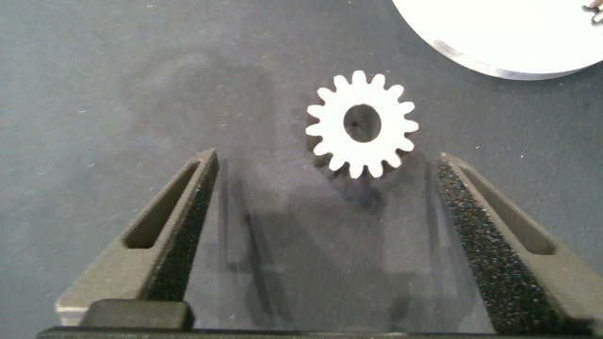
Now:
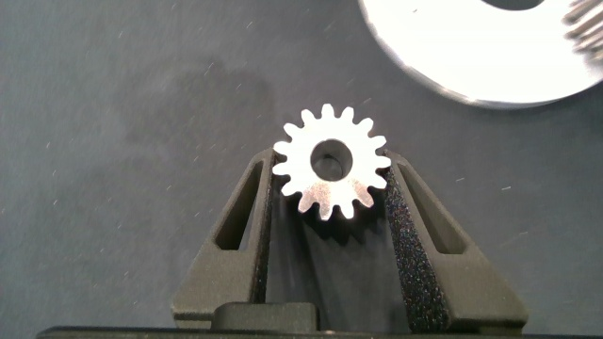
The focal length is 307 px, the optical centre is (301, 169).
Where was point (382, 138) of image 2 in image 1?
[411, 104]
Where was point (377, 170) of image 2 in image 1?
[405, 134]
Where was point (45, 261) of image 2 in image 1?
[81, 220]
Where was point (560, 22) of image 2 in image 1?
out of view
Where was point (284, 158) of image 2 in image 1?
[317, 120]
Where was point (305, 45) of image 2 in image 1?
[329, 17]
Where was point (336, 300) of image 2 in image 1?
[360, 260]
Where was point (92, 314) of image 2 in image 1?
hidden
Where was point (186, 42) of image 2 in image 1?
[213, 14]
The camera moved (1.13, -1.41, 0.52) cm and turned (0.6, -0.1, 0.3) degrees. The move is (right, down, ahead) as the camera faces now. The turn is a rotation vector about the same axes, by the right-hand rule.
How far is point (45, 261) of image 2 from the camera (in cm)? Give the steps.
Same point in image 1: (81, 220)
Lens distortion: small
Without the rotation = (81, 220) rotated by (-0.6, 0.1, -0.3) degrees = (82, 224)
Parallax in x = 82 - 45 = 37 px
Pixels from centre = 82 - 301 = -219 px
Depth = (focal length · move right - pixels from centre · move ahead) / parallax = (307 · 1.13 - (-219) · 0.52) / 37 = (346.91 - (-113.88)) / 37 = 460.79 / 37 = 12.5 cm
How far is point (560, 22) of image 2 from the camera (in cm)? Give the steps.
Same point in image 1: out of view, so can't triangulate
Estimated depth ≈ 14.0 cm
